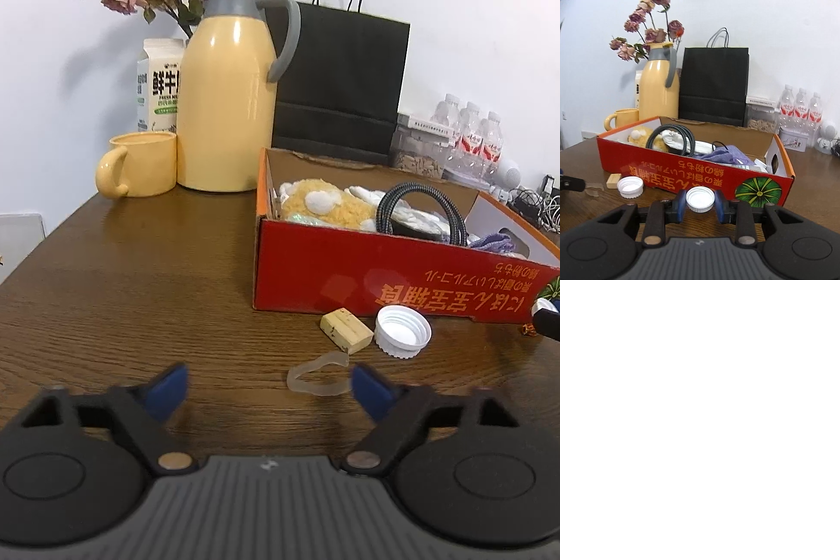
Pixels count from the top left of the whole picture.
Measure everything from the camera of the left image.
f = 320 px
How far away from the viewer does the milk carton @ x=158, y=86 sit? 15.9in
How far away from the viewer does the yellow mug @ x=142, y=164 sit? 14.5in
How far away from the viewer does the yellow thermos @ x=229, y=107 sit? 14.2in
How far away from the viewer does the box @ x=401, y=279 sit? 8.4in
